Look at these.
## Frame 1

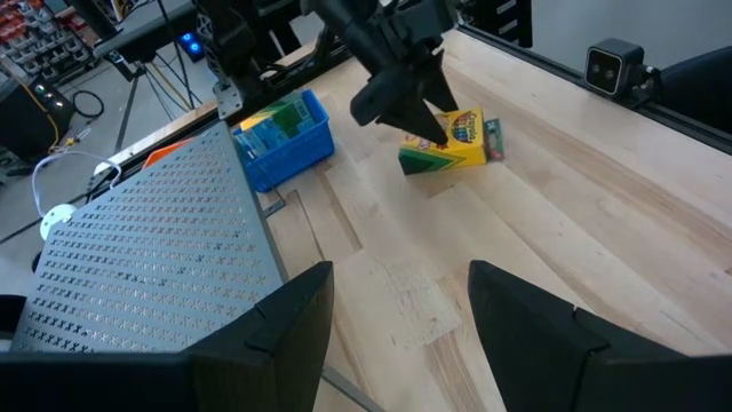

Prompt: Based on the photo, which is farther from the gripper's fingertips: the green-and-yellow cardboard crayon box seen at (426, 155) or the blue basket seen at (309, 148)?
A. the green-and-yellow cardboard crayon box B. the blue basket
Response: B. the blue basket

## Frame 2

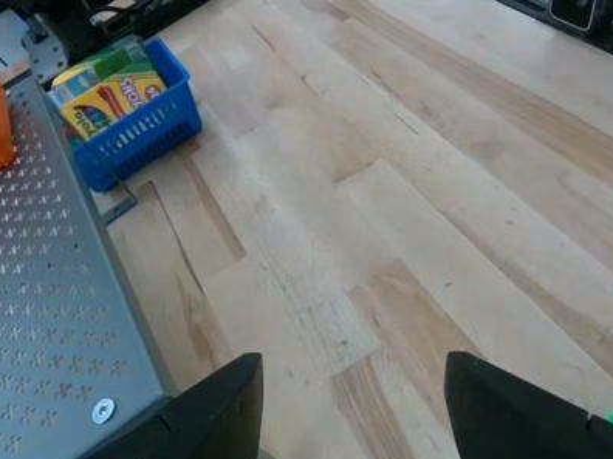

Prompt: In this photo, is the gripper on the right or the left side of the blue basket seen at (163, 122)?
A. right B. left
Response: A. right

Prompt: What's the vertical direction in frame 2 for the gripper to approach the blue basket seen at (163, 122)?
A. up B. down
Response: A. up

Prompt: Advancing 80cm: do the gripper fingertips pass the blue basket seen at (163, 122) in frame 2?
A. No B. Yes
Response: B. Yes

